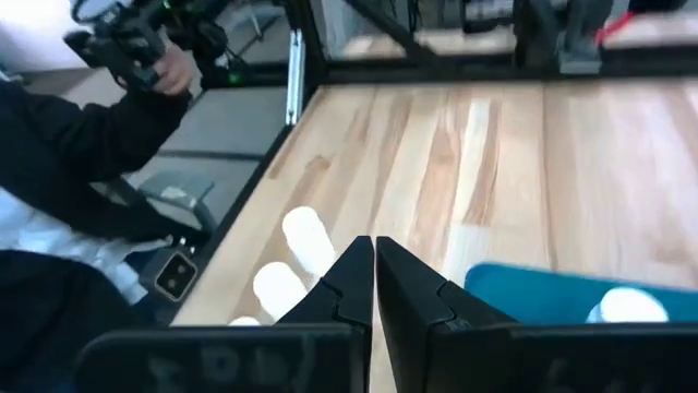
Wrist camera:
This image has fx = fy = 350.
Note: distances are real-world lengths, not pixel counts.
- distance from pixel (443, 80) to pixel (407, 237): 321 millimetres
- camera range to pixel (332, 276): 78 millimetres
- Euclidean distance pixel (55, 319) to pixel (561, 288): 796 millimetres
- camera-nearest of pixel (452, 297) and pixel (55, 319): pixel (452, 297)
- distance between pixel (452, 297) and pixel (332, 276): 25 millimetres
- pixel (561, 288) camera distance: 279 millimetres
